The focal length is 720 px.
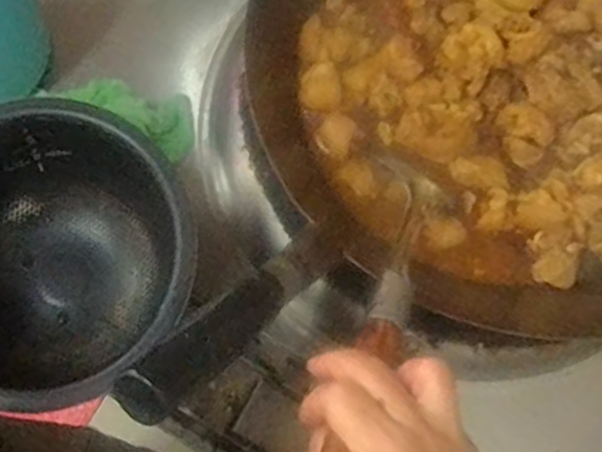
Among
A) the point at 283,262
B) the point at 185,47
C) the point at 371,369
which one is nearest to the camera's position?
the point at 371,369

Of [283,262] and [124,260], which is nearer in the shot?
[283,262]

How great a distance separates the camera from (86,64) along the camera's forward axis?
861 millimetres

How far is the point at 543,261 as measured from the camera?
602 mm

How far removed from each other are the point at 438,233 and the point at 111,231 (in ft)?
0.88

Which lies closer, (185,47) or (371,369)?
(371,369)

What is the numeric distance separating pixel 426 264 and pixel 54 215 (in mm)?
311

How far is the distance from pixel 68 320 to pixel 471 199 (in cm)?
34.6

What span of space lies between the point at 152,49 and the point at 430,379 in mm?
636

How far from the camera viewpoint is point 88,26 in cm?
84.1

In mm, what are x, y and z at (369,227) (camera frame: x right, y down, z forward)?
(48, 1, 587)

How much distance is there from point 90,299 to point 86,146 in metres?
0.13

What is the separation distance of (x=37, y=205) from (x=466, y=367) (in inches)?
15.76

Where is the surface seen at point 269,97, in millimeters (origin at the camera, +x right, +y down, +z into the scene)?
(-31, -109, 623)

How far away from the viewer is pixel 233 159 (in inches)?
26.23

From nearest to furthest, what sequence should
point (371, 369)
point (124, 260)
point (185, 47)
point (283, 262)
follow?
point (371, 369) < point (283, 262) < point (124, 260) < point (185, 47)

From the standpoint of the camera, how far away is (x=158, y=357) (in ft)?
1.24

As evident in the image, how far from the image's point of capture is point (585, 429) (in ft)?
2.22

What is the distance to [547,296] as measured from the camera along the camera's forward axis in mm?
607

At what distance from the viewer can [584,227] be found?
0.61 meters

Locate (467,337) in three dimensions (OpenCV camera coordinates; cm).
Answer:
(13.2, 9.3, 63.8)

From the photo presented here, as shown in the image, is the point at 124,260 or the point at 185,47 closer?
the point at 124,260

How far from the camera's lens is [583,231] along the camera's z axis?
0.61 meters
